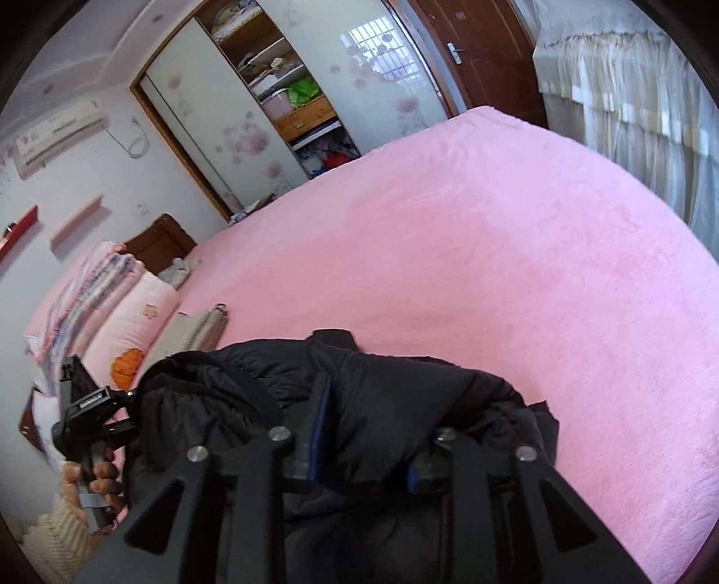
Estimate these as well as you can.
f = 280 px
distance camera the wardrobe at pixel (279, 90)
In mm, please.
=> The camera's distance to the wardrobe at pixel (279, 90) comes out to 1537 millimeters.
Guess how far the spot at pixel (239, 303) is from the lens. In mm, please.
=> The spot at pixel (239, 303) appears at a camera distance of 638 millimeters.
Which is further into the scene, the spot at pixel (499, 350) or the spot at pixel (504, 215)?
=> Of the pair the spot at pixel (499, 350) and the spot at pixel (504, 215), the one farther out is the spot at pixel (504, 215).
